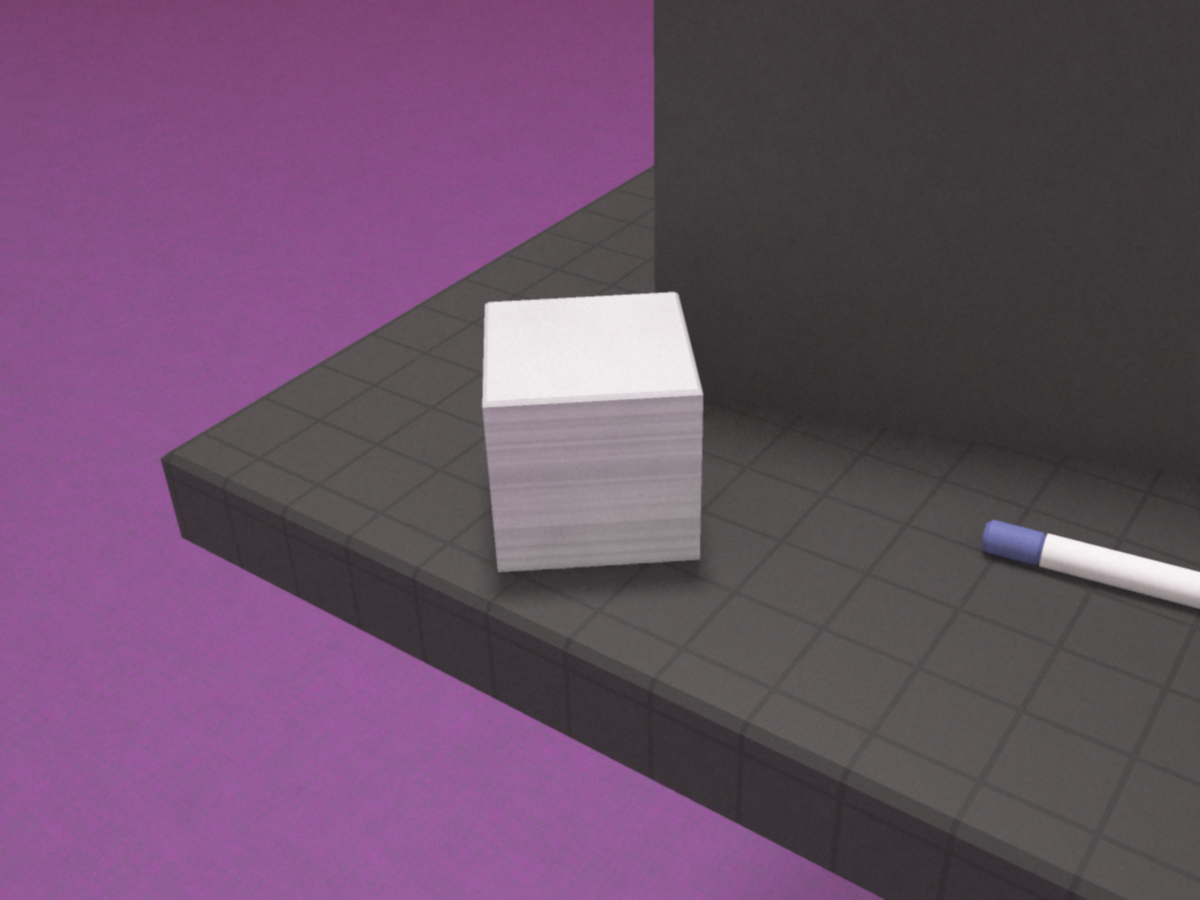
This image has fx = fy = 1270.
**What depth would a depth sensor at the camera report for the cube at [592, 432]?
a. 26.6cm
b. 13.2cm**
a

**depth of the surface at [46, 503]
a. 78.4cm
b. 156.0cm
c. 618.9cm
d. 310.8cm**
b

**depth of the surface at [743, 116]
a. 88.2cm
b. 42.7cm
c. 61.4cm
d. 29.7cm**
d

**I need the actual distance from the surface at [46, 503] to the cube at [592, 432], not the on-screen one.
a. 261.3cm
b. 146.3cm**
b

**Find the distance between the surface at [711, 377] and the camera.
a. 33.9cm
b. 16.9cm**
a

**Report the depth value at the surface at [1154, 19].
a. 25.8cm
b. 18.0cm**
a

